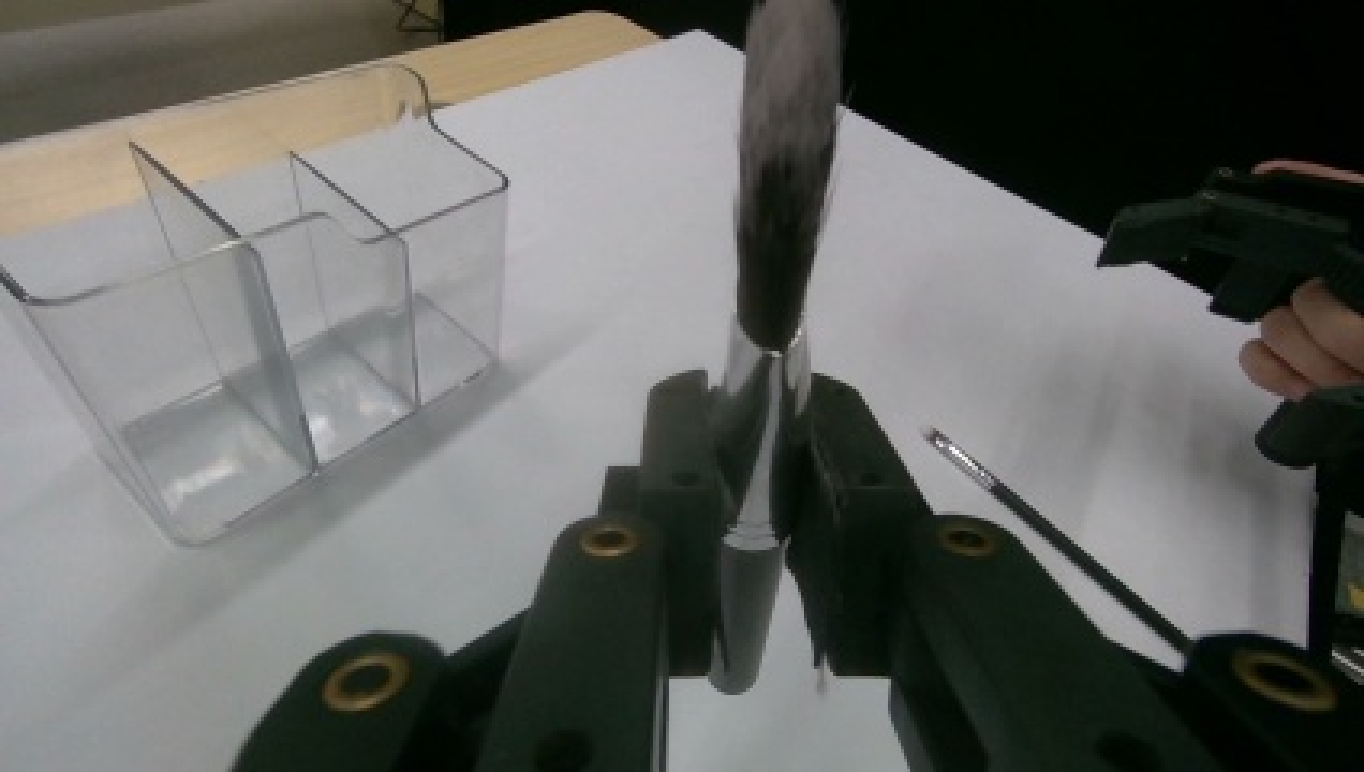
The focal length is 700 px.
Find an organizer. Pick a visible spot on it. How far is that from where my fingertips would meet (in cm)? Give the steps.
Where the fingertips would meet: pixel (742, 432), depth ≈ 11.4 cm
Organizer: pixel (262, 307), depth ≈ 17.8 cm
Ahead = object depth - fingertip depth = 17.8 - 11.4 = 6.4 cm
Right of the fingertips ≈ -11.8 cm
Down from the fingertips ≈ -2.8 cm
Total distance = √(ahead² + right² + down²) = √(6.4² + (-11.8)² + (-2.8)²) = 13.7 cm
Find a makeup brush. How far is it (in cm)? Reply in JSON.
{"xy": [789, 117], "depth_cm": 6.2}
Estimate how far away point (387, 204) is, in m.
0.258
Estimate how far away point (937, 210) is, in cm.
45.4
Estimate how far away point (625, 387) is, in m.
0.295
